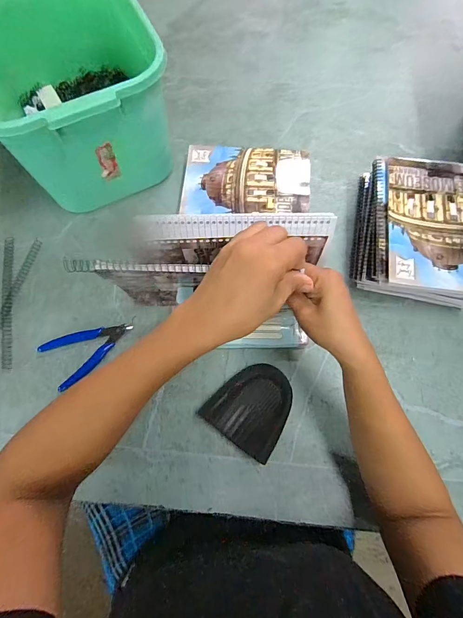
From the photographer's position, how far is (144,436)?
43.3 centimetres

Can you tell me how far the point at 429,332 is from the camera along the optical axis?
464 mm

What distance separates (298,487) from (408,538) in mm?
133

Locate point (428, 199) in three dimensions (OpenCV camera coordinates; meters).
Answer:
(0.270, -0.149, 0.449)

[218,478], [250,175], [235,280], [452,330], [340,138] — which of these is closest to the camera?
[235,280]

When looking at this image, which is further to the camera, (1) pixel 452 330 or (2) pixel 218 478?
(1) pixel 452 330

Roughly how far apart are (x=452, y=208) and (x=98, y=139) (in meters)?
0.48

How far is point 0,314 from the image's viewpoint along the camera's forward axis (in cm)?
48.3

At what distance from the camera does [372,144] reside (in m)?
0.58

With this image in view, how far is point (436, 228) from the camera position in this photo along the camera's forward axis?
43.6cm

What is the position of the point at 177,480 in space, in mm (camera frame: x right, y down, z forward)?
(-68, 218, 417)

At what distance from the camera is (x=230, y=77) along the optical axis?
0.62 metres

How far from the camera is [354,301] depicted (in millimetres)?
483

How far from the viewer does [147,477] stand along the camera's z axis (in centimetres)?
41.8

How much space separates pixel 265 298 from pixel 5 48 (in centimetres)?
63.7

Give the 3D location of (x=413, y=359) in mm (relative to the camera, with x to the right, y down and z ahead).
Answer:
(251, 71, 455)

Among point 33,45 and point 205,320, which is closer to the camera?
point 205,320

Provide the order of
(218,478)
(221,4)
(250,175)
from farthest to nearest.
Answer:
(221,4), (250,175), (218,478)

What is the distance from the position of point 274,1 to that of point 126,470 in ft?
3.13

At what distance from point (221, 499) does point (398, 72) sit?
78.8 cm

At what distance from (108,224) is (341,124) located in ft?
1.47

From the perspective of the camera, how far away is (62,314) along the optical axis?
0.48 m

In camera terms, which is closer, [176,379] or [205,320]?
[205,320]
